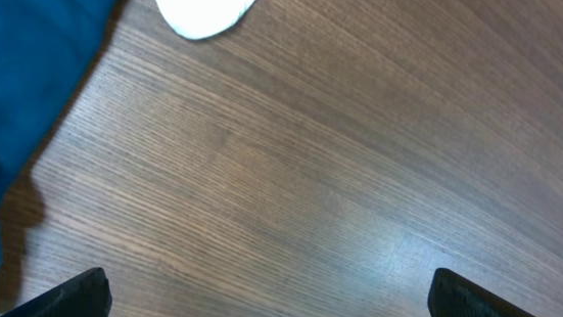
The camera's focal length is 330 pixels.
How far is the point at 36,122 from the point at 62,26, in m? About 0.05 metres, straight-line.
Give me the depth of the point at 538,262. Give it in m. Around 0.33 metres.
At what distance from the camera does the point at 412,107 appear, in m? It's roughly 0.26 metres from the lens.
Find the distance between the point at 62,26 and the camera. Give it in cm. Somewhere near 16 centimetres.
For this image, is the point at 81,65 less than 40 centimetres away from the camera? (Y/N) Y.
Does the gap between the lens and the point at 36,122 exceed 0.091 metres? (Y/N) Y.
